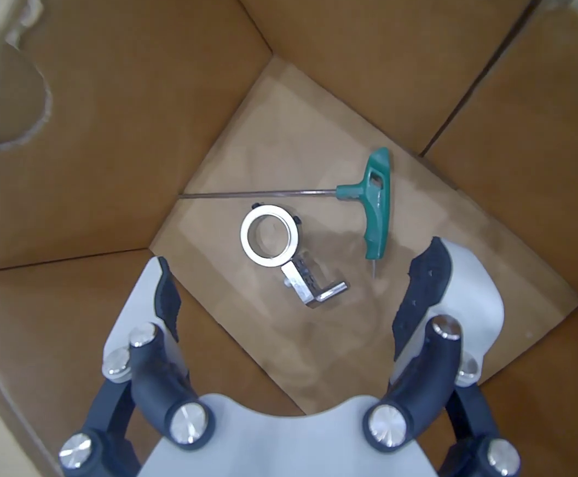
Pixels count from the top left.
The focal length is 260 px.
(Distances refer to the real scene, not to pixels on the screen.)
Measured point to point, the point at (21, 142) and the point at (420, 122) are 20 centimetres apart.
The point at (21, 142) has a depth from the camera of 12 centimetres.
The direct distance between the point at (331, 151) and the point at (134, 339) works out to 17 centimetres.
